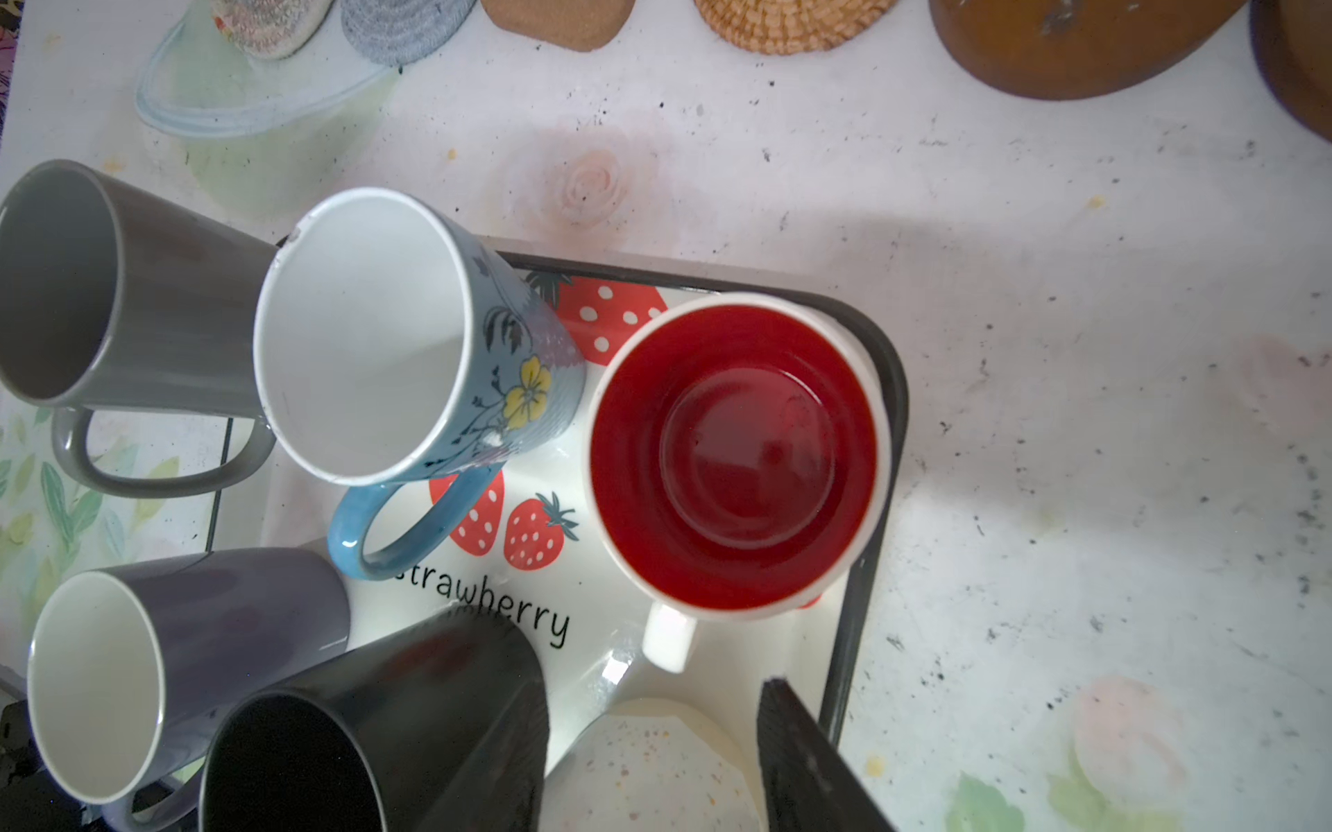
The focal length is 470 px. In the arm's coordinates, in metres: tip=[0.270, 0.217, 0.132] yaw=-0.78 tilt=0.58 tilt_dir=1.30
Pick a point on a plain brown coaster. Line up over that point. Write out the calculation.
Plain brown coaster: at (585, 30)
Where the gripper would land: (698, 618)
Error right in the picture ≈ -0.068 m
Error up in the picture ≈ 0.245 m
Picture right, in the arm's axes = (cos(yaw), sin(yaw)) = (cos(-0.78), sin(-0.78)) = (0.711, -0.703)
Picture up, in the arm's axes = (-sin(yaw), cos(yaw)) = (0.703, 0.711)
Move = error right · picture right + error up · picture up = -0.068 · (0.711, -0.703) + 0.245 · (0.703, 0.711) = (0.124, 0.222) m
Goal = tip + move = (0.270, 0.217) + (0.124, 0.222) = (0.394, 0.439) m
Length of the move = √(0.124² + 0.222²) = 0.254 m
Lined up before the move (within 0.02 m)? 0.254 ≥ 0.02, so no
